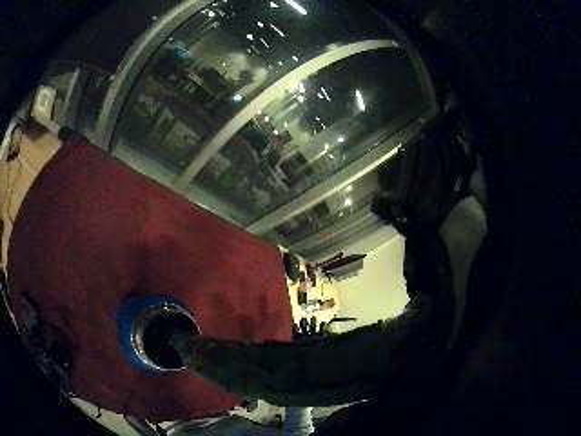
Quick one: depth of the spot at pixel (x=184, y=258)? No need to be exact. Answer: About 40 cm.
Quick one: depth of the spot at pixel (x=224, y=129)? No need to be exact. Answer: About 72 cm.
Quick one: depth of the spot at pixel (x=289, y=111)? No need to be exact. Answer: About 66 cm.
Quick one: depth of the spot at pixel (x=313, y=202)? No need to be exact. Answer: About 118 cm.
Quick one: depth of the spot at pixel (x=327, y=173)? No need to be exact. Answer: About 106 cm.
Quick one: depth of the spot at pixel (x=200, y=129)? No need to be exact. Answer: About 70 cm.
